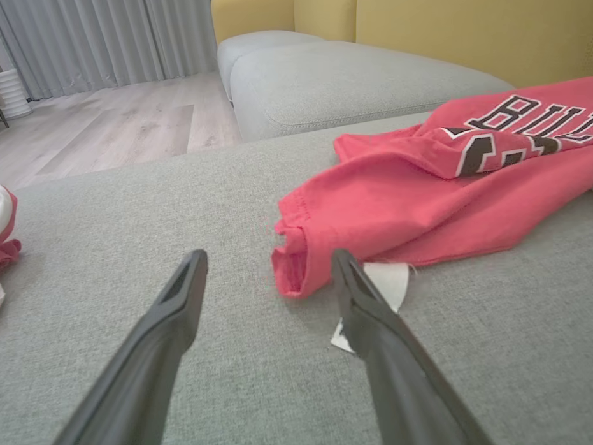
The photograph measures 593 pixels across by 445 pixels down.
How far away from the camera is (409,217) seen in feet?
0.620

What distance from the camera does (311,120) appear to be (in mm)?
596

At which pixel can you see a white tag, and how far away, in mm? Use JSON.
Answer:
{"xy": [388, 284], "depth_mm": 178}

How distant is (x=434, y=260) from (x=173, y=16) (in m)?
3.728

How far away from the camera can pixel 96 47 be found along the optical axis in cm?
295.9

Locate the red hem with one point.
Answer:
(299, 265)

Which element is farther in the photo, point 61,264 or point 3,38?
point 3,38

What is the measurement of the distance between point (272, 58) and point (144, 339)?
1183 mm

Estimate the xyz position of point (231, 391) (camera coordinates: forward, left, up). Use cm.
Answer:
(13.9, 3.0, -7.8)

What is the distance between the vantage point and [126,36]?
2.981m

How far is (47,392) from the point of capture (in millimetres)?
138

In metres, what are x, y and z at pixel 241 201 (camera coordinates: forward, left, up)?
(0.262, 0.046, 0.018)

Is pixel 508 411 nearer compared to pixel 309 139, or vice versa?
pixel 508 411

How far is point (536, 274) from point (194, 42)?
3.732m

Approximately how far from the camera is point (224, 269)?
19.7 cm

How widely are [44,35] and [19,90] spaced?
792mm

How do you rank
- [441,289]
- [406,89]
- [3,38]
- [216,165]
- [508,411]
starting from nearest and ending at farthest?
1. [508,411]
2. [441,289]
3. [216,165]
4. [406,89]
5. [3,38]

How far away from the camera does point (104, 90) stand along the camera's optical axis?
10.111ft

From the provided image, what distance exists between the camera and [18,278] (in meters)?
0.202
